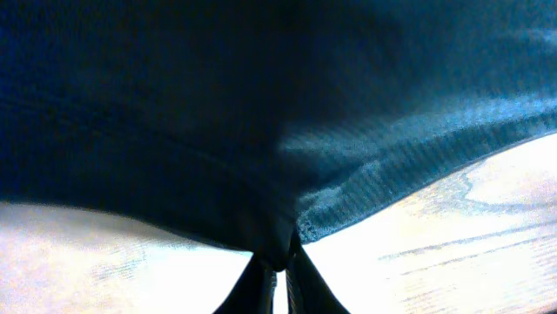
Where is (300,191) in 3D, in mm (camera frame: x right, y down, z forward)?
(6, 10, 88)

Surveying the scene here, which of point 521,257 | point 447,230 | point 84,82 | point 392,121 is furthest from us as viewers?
point 521,257

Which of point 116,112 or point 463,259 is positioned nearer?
point 116,112

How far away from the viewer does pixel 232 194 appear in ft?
0.278

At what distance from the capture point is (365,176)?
9.2cm

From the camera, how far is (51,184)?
0.070 m

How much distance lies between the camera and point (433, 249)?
4.86 inches

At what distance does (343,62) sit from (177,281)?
89 mm

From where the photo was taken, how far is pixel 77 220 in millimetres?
75

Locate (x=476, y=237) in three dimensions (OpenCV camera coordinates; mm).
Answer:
(88, 36, 126)

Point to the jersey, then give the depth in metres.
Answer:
[262,105], 0.075 metres

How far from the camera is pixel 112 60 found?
2.48 inches

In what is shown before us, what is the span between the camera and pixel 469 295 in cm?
15.8

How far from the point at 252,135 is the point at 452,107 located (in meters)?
0.062

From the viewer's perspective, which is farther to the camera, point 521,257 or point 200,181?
point 521,257

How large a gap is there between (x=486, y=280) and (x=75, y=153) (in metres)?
0.196

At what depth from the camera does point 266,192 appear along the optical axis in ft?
0.283

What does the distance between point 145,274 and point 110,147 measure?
1.81 inches
